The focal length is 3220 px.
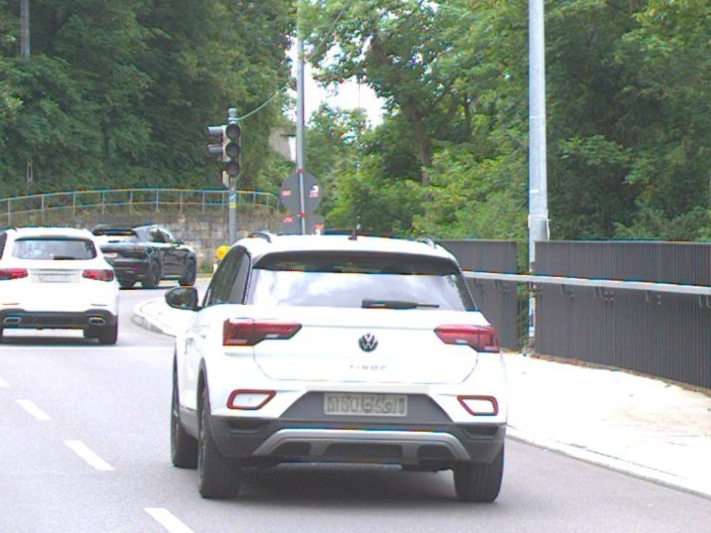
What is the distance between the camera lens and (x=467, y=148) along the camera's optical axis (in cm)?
7237

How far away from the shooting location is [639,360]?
33178mm

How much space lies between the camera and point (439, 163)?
2697 inches

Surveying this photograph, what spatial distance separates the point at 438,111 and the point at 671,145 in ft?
70.0

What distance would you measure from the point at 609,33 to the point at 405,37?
20.1m

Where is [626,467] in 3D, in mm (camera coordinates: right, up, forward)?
(1874, -1384, 22187)

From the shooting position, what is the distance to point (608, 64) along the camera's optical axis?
46.1m

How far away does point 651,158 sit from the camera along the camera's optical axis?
4409 centimetres

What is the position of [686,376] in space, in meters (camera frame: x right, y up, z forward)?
(3.21, -1.07, 31.23)

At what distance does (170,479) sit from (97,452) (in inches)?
103

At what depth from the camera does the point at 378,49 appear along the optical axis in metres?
62.6

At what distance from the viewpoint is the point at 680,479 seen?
68.7ft

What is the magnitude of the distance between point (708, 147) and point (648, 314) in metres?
17.7

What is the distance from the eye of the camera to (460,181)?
65.4 m

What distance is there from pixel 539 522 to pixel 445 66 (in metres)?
47.2

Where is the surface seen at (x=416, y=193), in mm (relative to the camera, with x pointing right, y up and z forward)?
(1399, 1653, 73290)

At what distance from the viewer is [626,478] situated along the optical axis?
70.3 feet
